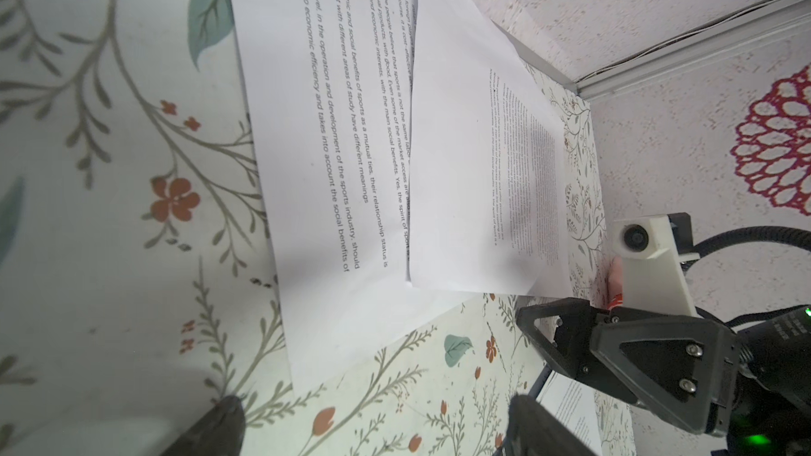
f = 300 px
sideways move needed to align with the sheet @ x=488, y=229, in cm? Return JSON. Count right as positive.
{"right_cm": 8.2}
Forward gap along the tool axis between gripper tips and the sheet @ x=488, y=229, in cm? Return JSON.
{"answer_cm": 14.2}
